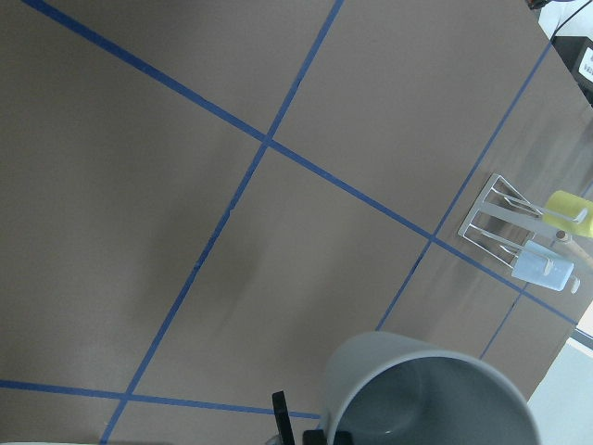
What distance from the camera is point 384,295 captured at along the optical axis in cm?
77.6

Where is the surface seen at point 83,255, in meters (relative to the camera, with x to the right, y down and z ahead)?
(-0.242, 0.034, 0.490)

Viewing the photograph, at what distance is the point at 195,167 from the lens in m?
0.517

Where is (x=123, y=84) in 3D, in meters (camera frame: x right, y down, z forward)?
(-0.180, -0.145, 0.446)

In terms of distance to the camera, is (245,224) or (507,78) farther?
(507,78)

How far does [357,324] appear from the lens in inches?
30.31

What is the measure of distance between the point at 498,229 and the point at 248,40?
0.646m

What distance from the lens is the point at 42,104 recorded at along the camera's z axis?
1.370ft

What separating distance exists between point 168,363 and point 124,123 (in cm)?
33.2

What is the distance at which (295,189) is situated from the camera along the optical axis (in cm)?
60.0

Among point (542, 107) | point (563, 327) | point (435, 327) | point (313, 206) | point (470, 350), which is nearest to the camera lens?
point (313, 206)

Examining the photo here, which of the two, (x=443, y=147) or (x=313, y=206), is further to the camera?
(x=443, y=147)

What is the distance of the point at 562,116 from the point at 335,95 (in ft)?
1.790

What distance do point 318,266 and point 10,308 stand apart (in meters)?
0.402

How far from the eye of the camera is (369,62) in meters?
0.584

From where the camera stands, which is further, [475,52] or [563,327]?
[563,327]

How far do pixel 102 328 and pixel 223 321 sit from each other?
0.162 metres

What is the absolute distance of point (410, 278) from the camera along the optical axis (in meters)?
0.797

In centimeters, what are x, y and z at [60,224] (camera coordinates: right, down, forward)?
(-25.5, 0.0, 46.5)

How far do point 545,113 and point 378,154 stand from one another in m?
0.400

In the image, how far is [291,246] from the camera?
0.632 meters

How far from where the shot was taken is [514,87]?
0.747m

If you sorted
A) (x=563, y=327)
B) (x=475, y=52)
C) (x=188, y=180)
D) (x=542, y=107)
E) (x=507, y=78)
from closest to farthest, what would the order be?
(x=188, y=180)
(x=475, y=52)
(x=507, y=78)
(x=542, y=107)
(x=563, y=327)
